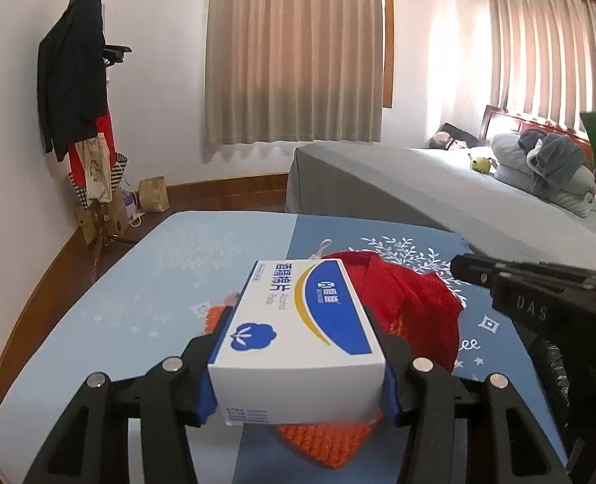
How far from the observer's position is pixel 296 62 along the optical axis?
1.785 metres

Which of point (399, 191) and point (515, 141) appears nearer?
point (399, 191)

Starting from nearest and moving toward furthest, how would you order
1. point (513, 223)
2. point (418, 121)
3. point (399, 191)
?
1. point (513, 223)
2. point (399, 191)
3. point (418, 121)

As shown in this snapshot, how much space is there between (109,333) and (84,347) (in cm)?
3.7

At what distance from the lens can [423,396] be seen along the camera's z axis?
0.195 ft

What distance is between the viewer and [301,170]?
1676mm

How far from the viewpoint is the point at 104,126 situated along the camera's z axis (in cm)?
100.3

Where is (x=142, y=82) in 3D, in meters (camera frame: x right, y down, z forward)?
(-1.137, -1.168, 1.494)

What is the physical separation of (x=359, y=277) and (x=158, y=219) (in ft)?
6.250

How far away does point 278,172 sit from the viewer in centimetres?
224.7

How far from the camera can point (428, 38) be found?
6.803 feet

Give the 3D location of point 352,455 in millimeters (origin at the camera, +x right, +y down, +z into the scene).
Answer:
(39, 153, 148)

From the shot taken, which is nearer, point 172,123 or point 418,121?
point 172,123

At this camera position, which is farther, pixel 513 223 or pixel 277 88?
pixel 277 88

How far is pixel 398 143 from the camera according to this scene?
2.529m

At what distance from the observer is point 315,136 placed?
2120 mm

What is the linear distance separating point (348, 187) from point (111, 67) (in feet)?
6.216

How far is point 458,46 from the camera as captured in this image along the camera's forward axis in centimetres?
215.5

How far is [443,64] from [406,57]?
59.1 centimetres

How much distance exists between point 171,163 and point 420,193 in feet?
5.881

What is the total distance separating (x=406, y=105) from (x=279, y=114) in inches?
54.65

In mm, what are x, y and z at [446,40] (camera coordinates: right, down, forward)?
(1699, -2333, 2133)

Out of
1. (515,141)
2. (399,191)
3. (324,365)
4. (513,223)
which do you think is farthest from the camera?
(515,141)
